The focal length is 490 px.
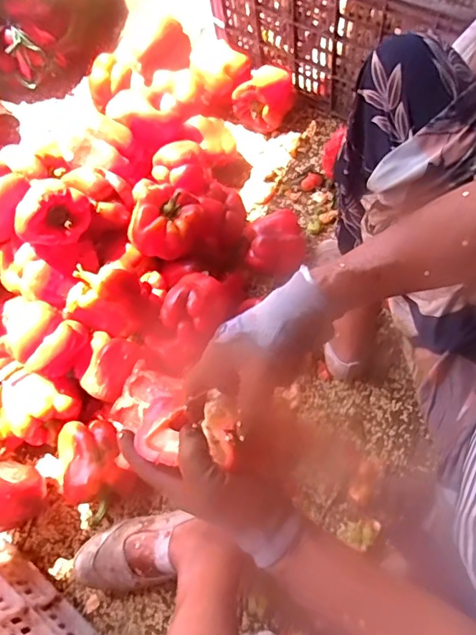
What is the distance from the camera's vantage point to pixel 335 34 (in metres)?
0.828

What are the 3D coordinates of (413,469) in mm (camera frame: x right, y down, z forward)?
(260, 221, 697)

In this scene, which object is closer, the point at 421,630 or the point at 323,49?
the point at 421,630

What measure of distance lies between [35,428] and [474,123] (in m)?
0.679

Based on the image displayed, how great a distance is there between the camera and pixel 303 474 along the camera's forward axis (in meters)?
0.734

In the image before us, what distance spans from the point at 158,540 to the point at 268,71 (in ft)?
2.806

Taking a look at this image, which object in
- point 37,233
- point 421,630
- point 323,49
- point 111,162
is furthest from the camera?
point 323,49

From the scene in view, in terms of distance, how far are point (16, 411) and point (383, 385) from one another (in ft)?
1.836

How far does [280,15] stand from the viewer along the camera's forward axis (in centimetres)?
86.4

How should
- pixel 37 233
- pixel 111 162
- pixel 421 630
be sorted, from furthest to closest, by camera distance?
pixel 111 162 > pixel 37 233 > pixel 421 630

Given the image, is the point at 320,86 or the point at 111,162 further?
the point at 320,86

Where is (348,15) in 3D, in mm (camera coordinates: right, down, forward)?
(183, -487, 779)

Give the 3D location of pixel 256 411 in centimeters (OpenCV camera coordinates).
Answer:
(1.7, 7.6, 39.7)

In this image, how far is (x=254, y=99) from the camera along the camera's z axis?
3.054 feet

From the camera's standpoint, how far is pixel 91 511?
0.754 meters

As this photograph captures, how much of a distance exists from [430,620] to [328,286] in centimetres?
25.5

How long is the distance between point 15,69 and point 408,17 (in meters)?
0.791

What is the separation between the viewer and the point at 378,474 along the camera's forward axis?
2.290ft

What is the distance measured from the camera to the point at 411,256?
0.360m

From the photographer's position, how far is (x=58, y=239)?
2.343ft

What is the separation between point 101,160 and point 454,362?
61.9 cm

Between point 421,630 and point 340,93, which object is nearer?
point 421,630

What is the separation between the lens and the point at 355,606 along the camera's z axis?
356mm
